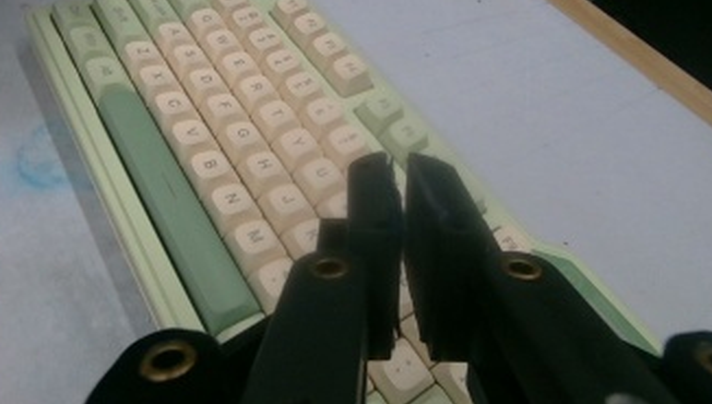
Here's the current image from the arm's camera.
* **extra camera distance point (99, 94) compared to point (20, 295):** 3.1 cm
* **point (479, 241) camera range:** 7.7 cm
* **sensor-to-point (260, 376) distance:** 5.4 cm
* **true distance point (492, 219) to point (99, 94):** 17.8 cm
